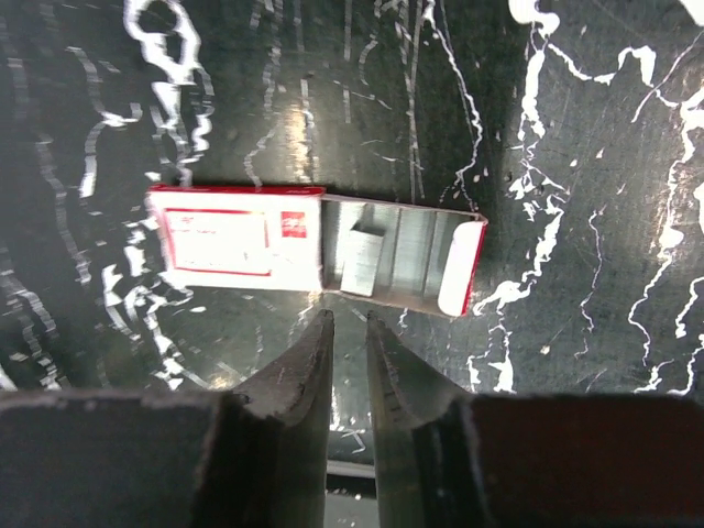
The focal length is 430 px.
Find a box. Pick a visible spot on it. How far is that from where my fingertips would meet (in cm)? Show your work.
Where the fingertips would meet: pixel (351, 324), depth ~ 14.9 cm
Box: pixel (301, 239), depth ~ 16.2 cm
Forward = object depth - fingertip depth = 16.2 - 14.9 = 1.3 cm
Right of the fingertips ~ -1.9 cm
Down from the fingertips ~ -3.0 cm
Total distance = sqrt(forward**2 + right**2 + down**2) = sqrt(1.3**2 + (-1.9)**2 + (-3.0)**2) = 3.8 cm
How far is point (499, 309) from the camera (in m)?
0.170
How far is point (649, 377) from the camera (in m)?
0.169
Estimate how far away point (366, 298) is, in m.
0.172
